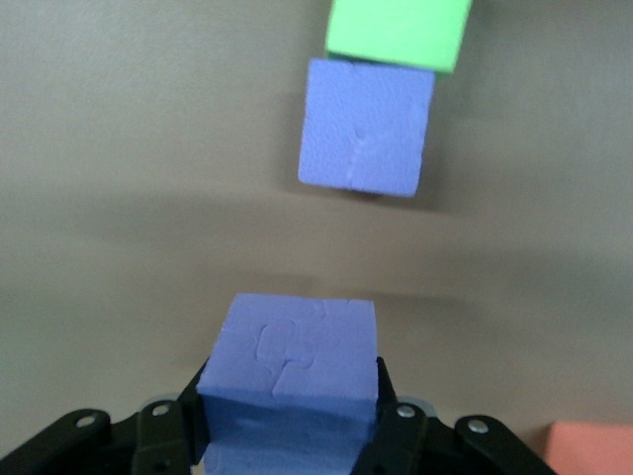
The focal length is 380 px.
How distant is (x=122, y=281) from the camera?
27.2 centimetres

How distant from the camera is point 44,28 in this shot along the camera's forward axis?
234 mm

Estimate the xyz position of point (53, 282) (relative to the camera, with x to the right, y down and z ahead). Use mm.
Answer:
(-193, 30, 276)

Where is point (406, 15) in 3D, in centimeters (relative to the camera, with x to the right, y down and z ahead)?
(3.9, -10.0, 16.8)

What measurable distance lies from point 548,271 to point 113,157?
0.297 meters

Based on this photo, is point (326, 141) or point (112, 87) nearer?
point (326, 141)

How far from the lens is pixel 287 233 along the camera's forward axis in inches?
10.03

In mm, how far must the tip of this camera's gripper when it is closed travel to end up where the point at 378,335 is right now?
116

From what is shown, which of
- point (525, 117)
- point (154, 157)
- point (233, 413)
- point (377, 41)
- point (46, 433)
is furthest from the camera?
point (154, 157)

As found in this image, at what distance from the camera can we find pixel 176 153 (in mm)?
248

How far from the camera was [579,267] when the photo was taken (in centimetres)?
24.8

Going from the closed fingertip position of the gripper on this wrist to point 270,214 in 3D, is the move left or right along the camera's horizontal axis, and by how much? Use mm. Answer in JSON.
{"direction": "left", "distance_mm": 22}

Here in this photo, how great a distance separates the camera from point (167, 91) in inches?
9.41

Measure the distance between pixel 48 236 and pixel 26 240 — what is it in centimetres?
1.8

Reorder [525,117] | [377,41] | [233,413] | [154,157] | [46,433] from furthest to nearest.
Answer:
[154,157], [525,117], [377,41], [233,413], [46,433]

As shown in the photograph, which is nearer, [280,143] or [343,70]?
[343,70]

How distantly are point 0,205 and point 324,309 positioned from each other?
25.4cm

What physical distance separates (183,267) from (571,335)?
27.1 cm

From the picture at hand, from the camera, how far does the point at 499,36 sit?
0.719 feet

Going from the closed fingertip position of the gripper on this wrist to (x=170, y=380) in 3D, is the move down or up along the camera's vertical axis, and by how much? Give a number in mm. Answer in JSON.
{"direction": "down", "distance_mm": 43}

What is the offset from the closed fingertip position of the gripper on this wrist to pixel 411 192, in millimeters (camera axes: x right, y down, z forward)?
(56, -86, 24)

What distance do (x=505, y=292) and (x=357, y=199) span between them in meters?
0.118

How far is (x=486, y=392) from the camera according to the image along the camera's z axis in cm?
27.5

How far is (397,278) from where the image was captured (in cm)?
25.7

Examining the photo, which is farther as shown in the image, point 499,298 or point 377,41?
point 499,298

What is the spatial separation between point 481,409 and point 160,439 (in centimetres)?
25.2

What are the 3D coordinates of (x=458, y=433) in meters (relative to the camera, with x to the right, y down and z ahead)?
(0.039, 0.054, 0.107)
